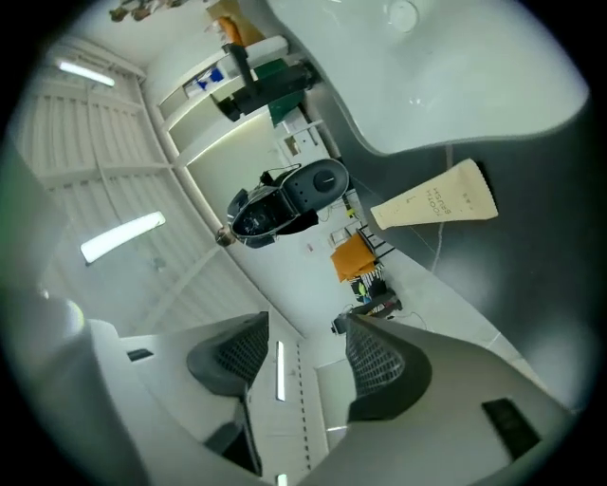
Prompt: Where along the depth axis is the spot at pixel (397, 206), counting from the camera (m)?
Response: 0.21

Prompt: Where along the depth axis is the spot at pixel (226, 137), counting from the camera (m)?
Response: 2.16

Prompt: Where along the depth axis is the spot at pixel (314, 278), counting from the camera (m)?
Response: 3.34

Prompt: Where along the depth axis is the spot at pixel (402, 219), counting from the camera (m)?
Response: 0.22

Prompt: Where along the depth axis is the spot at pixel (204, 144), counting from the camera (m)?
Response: 2.10

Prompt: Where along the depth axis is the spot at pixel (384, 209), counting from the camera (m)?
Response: 0.26

